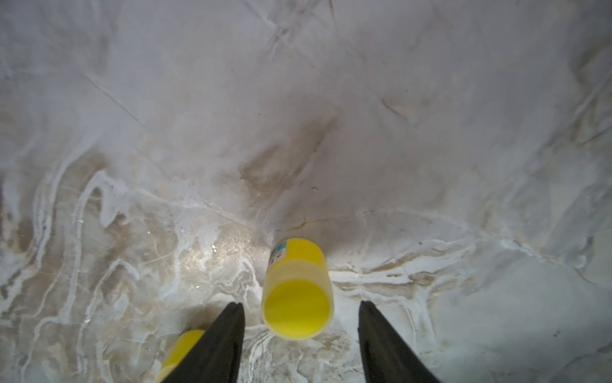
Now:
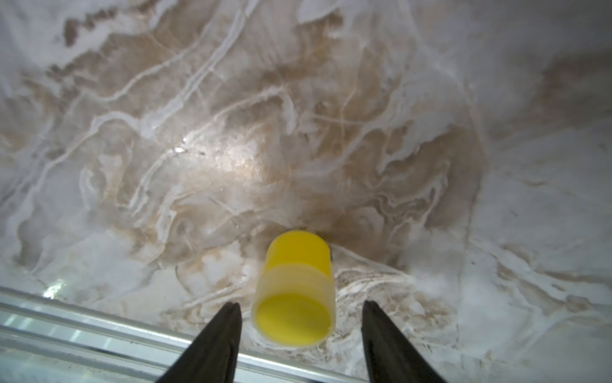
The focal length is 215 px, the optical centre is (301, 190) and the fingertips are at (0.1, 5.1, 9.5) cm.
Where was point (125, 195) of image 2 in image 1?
[73, 365]
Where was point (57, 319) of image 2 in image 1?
out of view
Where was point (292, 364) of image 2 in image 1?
out of view
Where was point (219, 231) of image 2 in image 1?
[141, 358]
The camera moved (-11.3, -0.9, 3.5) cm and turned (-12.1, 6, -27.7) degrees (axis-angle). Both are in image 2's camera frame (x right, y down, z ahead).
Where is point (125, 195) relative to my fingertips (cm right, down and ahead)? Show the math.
In image 1: (73, 365)
Lens distortion: small
With the camera's turn undone = (73, 365) rotated by (12.1, -6, 27.7) degrees = (-6, 190)
Parallax in x = -6 - 125 = -131 px
Pixels from centre = -6 - 301 = -307 px
Depth = (focal length * move right - pixels from centre * move ahead) / parallax = (215 * (-11.3) - (-307) * 3.5) / (-131) = (-2429.5 - (-1074.5)) / (-131) = -1355 / (-131) = 10.3 cm
Right of the camera = (x - centre x) * depth / focal length = (125 - 301) * 10.3 / 215 = -8.4 cm
Down from the camera = (y - centre y) * depth / focal length = (195 - 190) * 10.3 / 215 = 0.2 cm
Offset = (right, down, depth) - fingertips = (-8.4, 0.2, 10.3) - (0.1, 5.1, 9.5) = (-8.5, -4.9, 0.8) cm
Would closing now pinch that exact spot? no
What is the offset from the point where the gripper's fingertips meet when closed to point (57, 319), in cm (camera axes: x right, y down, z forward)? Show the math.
In image 1: out of view, so can't triangulate
Depth ≈ 15.3 cm
Right of the camera ≈ -17.5 cm
Down from the camera ≈ 8.6 cm
Offset = (right, down, depth) - fingertips = (-17.5, 8.6, 15.3) - (0.1, 5.1, 9.5) = (-17.6, 3.5, 5.8) cm
Would closing now pinch that exact spot? no
